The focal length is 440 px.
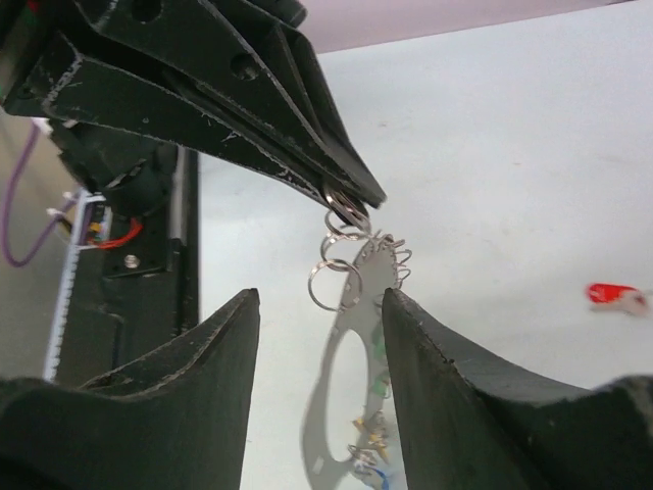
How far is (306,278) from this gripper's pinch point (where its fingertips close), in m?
0.31

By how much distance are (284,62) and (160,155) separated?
405 millimetres

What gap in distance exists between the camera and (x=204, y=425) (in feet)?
0.26

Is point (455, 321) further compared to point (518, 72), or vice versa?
point (518, 72)

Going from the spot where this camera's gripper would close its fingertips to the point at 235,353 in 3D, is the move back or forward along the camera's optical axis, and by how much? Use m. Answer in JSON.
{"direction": "back", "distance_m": 0.045}

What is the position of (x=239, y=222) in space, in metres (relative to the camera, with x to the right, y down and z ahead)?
(-0.100, -0.026, 0.504)

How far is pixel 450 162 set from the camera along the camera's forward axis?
523 millimetres

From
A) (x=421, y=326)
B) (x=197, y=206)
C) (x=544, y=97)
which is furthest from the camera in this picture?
(x=544, y=97)

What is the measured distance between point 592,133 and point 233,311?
0.56 metres

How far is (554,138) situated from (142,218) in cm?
49.8

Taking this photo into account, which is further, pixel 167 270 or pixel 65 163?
pixel 167 270

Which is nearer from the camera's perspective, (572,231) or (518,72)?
(572,231)

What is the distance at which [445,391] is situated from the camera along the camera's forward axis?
7.5 centimetres

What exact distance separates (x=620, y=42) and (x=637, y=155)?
0.708ft

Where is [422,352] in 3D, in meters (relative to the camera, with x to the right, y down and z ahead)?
(0.020, 0.022, 0.091)

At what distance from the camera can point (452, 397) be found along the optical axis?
0.07 metres

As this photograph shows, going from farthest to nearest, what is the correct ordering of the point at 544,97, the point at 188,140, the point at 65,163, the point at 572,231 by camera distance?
the point at 544,97 → the point at 572,231 → the point at 65,163 → the point at 188,140

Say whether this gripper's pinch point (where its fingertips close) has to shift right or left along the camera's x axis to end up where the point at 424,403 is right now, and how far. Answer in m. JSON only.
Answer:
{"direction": "right", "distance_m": 0.022}

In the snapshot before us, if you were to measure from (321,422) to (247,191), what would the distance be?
278mm

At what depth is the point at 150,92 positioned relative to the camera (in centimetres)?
12.7

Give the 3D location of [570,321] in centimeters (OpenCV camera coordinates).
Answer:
(22.9, 7.1, 41.0)

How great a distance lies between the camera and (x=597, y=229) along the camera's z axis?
45.9 cm

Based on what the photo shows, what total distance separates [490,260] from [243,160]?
359mm

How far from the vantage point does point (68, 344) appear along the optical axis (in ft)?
1.42

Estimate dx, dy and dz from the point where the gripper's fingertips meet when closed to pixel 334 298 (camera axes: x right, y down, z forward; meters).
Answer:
(0.009, 0.036, 0.293)

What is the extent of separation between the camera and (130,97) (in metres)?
0.12

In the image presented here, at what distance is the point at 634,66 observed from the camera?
0.58m
